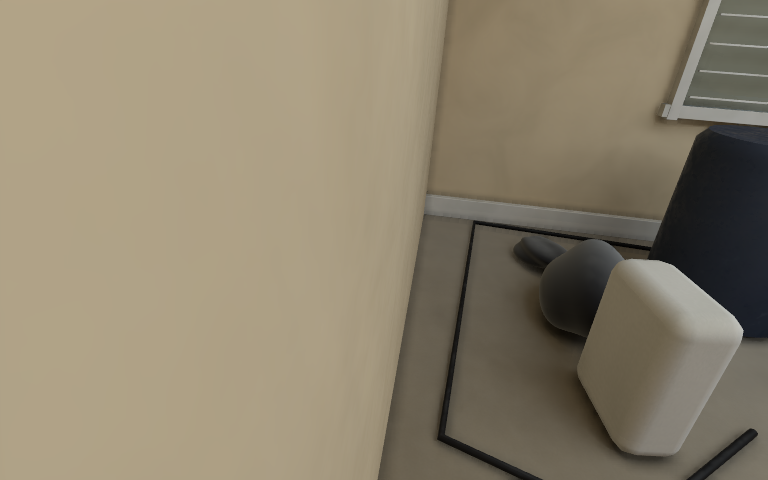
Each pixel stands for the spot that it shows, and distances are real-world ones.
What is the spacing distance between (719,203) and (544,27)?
1.138 m

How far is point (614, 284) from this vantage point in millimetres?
1170

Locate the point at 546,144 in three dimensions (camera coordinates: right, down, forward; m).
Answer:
(0.889, -0.523, 2.294)

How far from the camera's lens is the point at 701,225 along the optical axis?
1590 mm

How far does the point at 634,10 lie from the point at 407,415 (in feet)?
6.823

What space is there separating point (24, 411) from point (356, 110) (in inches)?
8.51

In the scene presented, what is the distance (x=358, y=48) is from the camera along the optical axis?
9.09 inches

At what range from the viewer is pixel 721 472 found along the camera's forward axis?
1107 mm

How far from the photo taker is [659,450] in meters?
1.090

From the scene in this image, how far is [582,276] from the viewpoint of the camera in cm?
146.3

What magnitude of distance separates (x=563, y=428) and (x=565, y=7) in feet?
6.144

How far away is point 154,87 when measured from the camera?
75 millimetres

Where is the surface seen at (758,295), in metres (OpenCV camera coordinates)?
(1.372, 0.203, 1.535)

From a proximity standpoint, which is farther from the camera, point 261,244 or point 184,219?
point 261,244

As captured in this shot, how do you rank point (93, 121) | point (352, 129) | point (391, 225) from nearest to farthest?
1. point (93, 121)
2. point (352, 129)
3. point (391, 225)

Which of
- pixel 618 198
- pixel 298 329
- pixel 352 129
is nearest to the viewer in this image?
pixel 298 329

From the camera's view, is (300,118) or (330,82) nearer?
(300,118)

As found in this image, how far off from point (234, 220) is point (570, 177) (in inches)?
99.00

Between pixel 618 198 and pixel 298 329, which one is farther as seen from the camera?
pixel 618 198

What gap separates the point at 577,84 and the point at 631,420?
1.689 m

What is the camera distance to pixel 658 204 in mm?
2345

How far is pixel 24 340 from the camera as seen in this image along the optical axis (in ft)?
0.183

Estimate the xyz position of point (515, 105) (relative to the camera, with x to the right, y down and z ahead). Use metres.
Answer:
(0.700, -0.716, 2.231)
